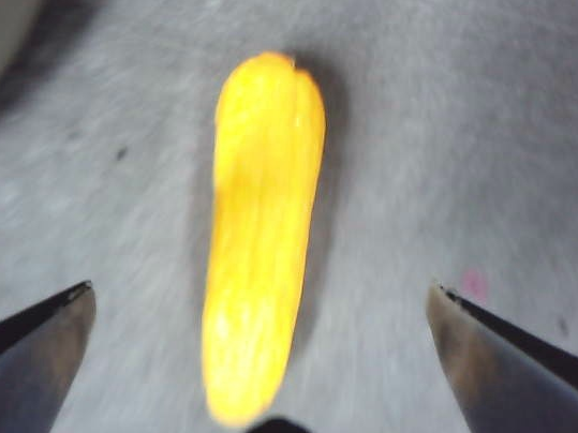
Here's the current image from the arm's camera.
Q: How broad is the corn?
A: 3.6 cm.
Q: Looking at this picture, how long is the corn?
A: 13.7 cm.
Q: distance from camera to the corn?
A: 17.2 cm.
